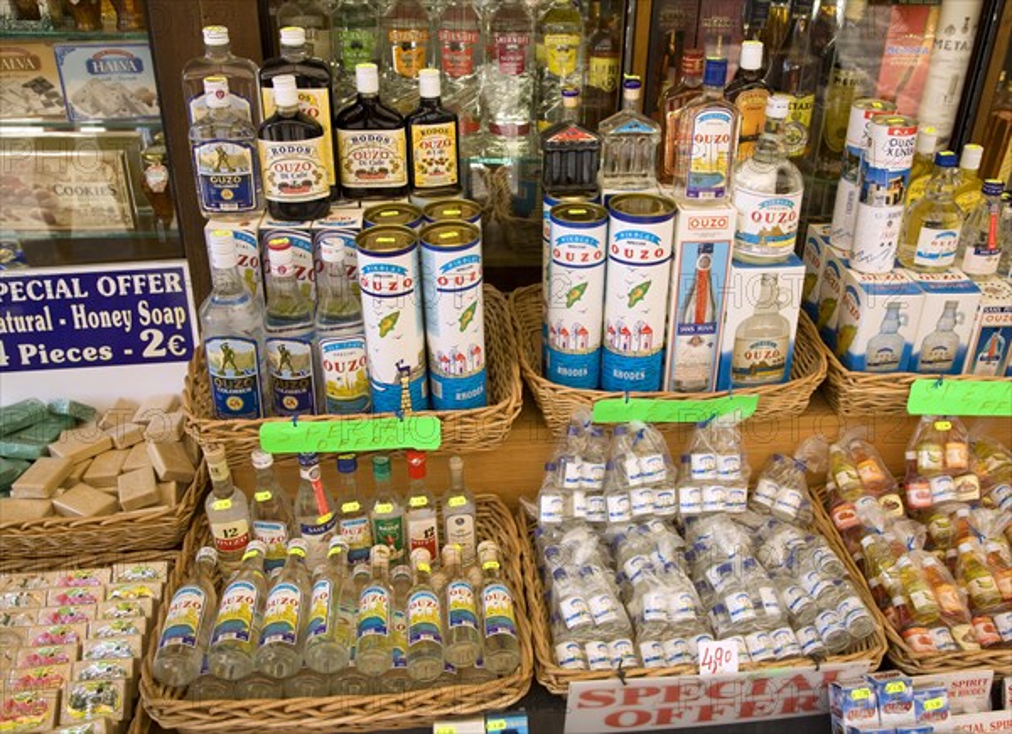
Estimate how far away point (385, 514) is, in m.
1.86
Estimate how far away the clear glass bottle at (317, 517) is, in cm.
183.5
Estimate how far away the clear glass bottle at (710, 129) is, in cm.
172.3
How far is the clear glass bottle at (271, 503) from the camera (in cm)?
184.9
